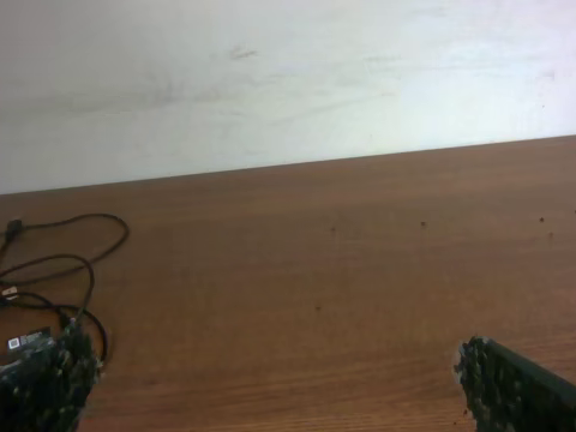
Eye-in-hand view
**Question:** how far away is the wall seen at <261, 83> from the camera in this shot
Give it in cm. Tell me briefly.
**Answer:** 56.7 centimetres, roughly.

**Question:** how much deeper in the frame is the spot at pixel <334, 30> than the spot at pixel <89, 257>
Give it in cm. Tell me briefly.
**Answer:** Close to 8.5 centimetres.

**Question:** The spot at pixel <325, 183> farther than the spot at pixel <532, 214> by (cm)? Tell me briefly.
**Answer:** by 12.1 centimetres

**Question:** For my depth test, please say which of the spot at pixel <399, 197> and the spot at pixel <301, 151> is the farther object. Tell me briefly.
**Answer:** The spot at pixel <301, 151>, I'd say.

